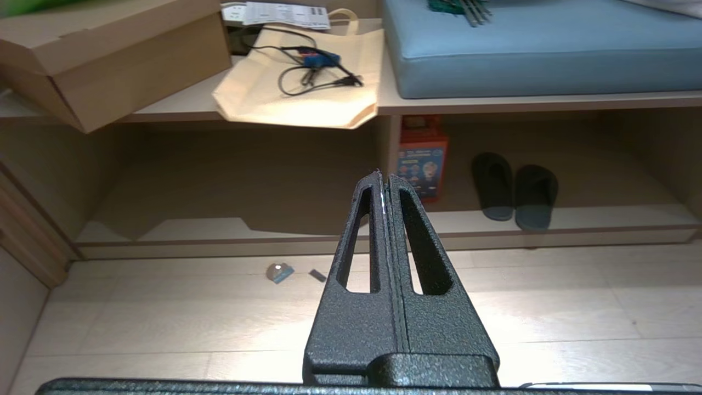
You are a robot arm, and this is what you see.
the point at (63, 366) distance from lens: 30 inches
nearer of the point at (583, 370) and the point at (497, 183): The point at (583, 370)
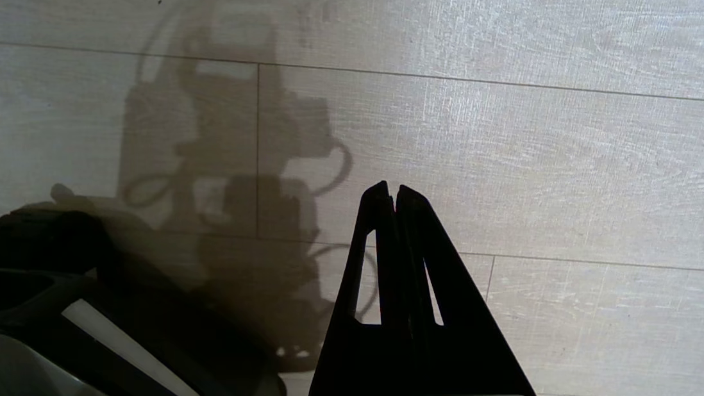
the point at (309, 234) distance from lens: 19 inches
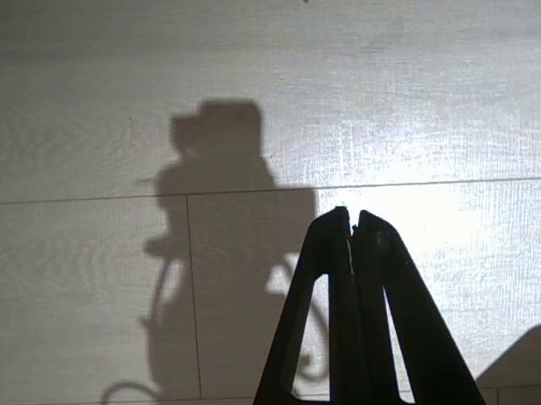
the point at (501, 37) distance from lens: 21 inches
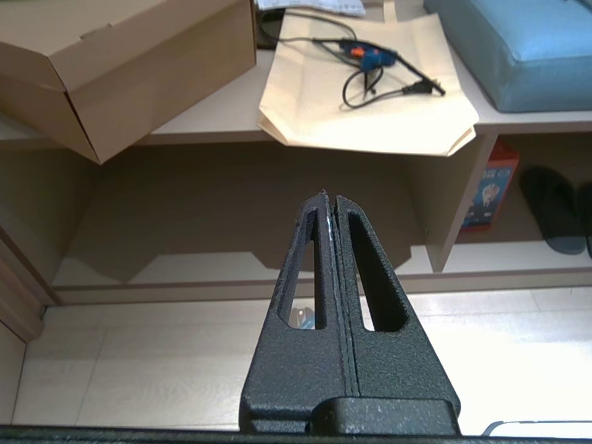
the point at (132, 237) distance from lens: 35 inches
